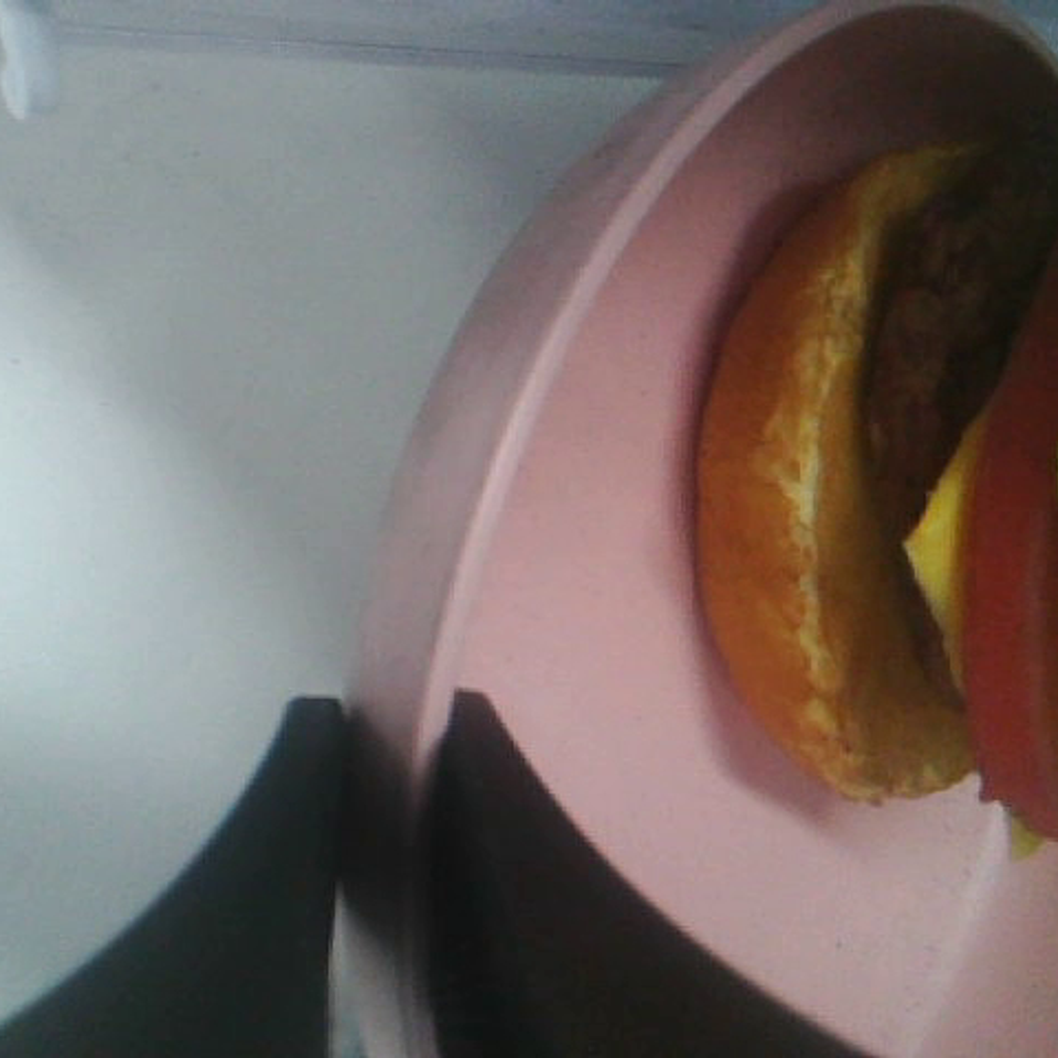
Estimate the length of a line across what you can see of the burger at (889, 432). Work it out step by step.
True size ≈ 9.5 cm
Endpoints: (889, 153), (889, 796)
Size in the image = 796 − 153 = 643 px
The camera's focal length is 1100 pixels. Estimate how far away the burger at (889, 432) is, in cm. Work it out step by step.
Distance = focal length × true size / size in the image = 1100 × 9.5 / 643 = 16.3 cm
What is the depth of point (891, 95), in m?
0.162
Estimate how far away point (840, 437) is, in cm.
15.0
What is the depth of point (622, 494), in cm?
16.0
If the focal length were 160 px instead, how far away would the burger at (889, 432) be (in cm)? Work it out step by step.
Distance = focal length × true size / size in the image = 160 × 9.5 / 643 = 2.4 cm
